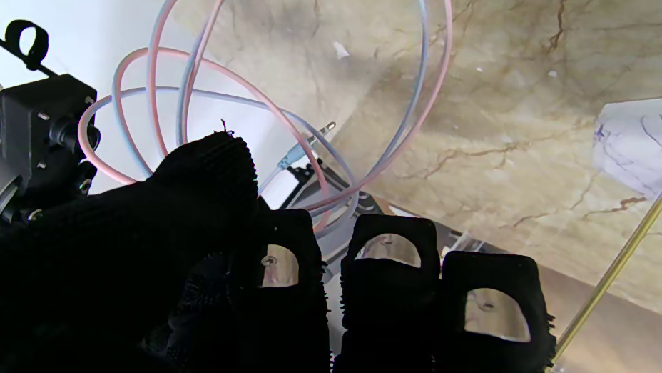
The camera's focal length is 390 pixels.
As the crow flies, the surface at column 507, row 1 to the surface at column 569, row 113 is 9 cm.
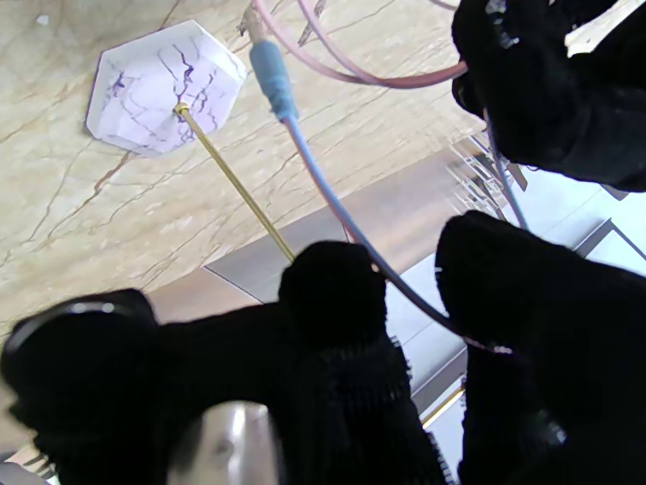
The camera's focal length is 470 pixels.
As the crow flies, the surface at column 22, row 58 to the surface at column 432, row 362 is 58 cm.
